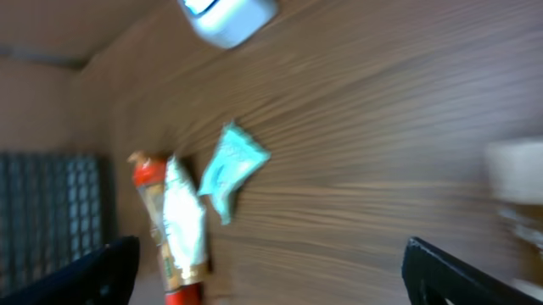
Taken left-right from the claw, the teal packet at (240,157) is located 4 centimeters left.
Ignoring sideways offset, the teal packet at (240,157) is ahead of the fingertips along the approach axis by 27 centimeters.
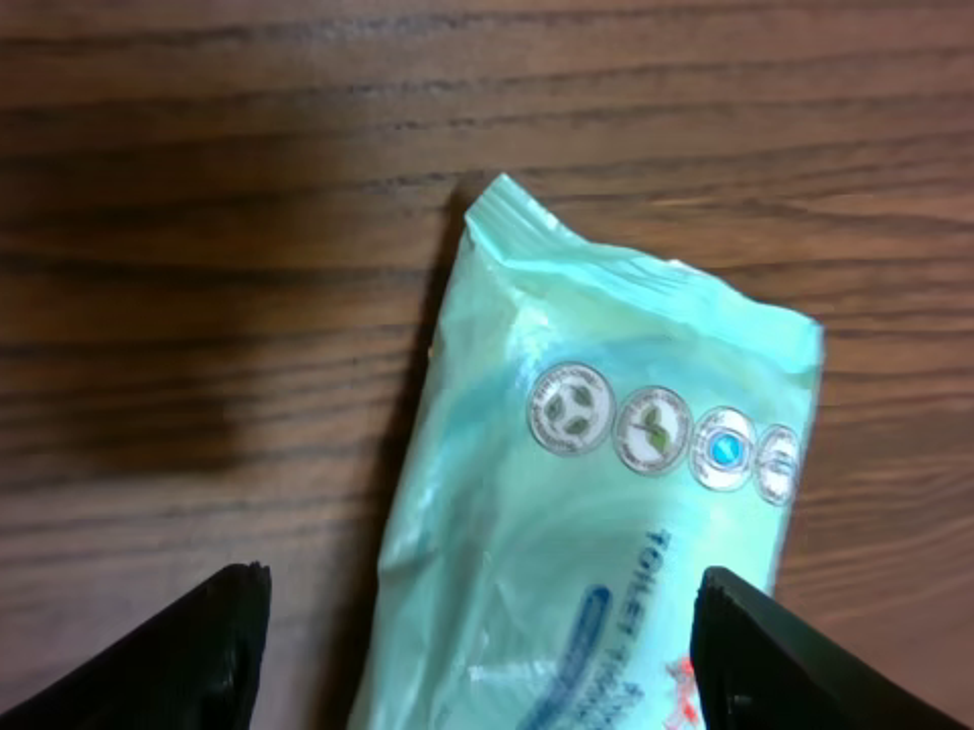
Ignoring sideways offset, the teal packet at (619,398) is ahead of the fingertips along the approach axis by 3 centimeters.
